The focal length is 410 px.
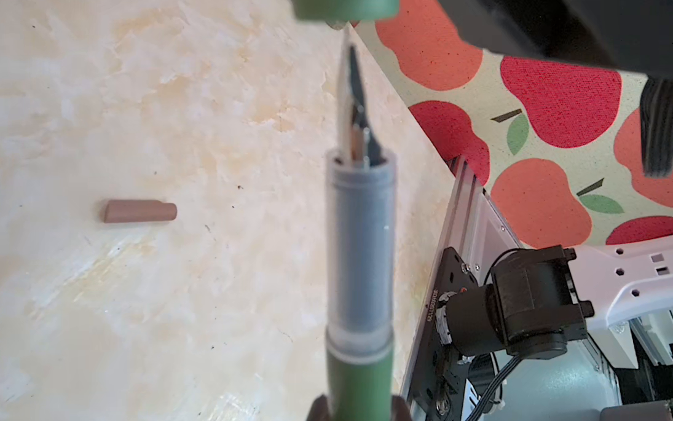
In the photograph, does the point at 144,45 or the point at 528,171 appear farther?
the point at 528,171

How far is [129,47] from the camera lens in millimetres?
303

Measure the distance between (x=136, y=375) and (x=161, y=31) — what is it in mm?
238

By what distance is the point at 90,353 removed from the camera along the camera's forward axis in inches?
8.97

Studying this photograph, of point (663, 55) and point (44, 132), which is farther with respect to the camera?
point (44, 132)

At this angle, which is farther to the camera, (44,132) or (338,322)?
(44,132)

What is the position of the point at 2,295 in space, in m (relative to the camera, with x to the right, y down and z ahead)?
(-0.160, 0.037, 0.209)

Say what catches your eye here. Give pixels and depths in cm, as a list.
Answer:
- dark green pen [359,394]: 7.3 cm
- brown cap [141,210]: 26.2 cm

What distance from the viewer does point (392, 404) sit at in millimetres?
90

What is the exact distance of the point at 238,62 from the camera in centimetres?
37.9

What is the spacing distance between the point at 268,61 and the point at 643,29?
0.389 meters

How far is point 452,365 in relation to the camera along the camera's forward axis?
42.9cm

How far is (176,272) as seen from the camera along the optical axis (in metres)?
0.274

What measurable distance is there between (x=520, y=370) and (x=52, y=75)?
596 mm

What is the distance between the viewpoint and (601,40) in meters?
0.063

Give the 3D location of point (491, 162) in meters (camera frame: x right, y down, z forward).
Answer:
(0.259, -0.076, 0.675)

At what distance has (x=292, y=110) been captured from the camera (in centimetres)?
41.1

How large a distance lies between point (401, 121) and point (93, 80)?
15.35 inches
